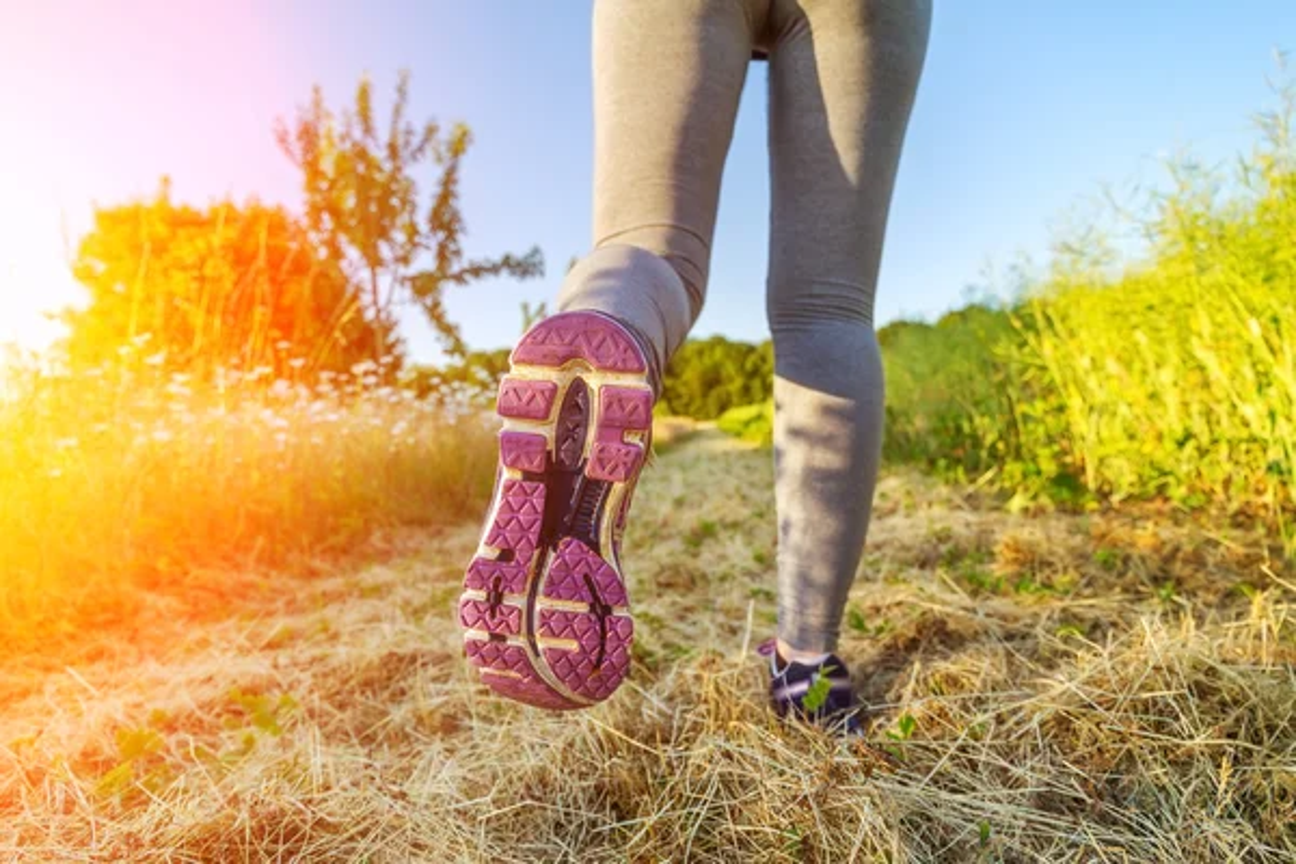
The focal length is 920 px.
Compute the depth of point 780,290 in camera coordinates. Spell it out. Seventy-two centimetres
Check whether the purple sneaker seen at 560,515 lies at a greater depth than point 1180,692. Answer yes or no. No
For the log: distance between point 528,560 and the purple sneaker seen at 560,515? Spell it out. Four centimetres
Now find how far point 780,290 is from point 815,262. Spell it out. Three centimetres
